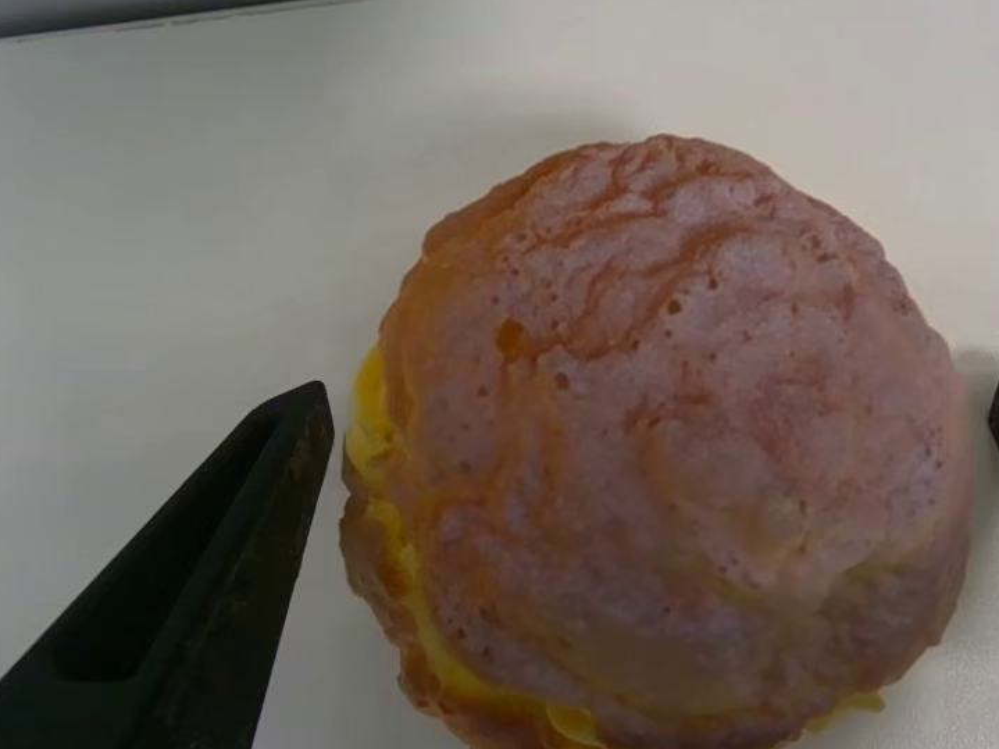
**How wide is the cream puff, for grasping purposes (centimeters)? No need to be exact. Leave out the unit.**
7

